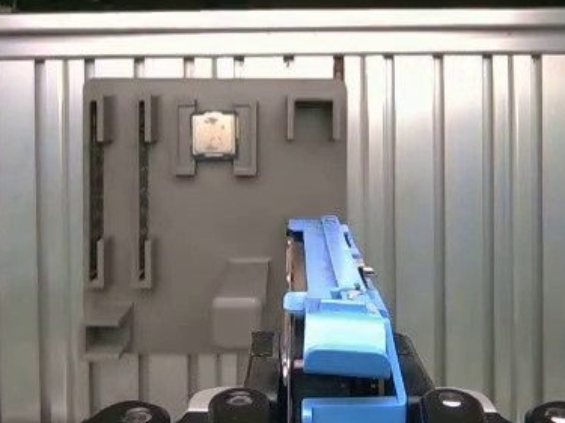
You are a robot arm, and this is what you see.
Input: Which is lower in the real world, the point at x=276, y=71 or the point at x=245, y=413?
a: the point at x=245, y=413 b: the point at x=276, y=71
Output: b
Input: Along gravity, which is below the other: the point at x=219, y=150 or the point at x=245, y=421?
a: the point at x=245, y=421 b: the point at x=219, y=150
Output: b
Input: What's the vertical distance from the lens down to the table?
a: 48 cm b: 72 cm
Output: a
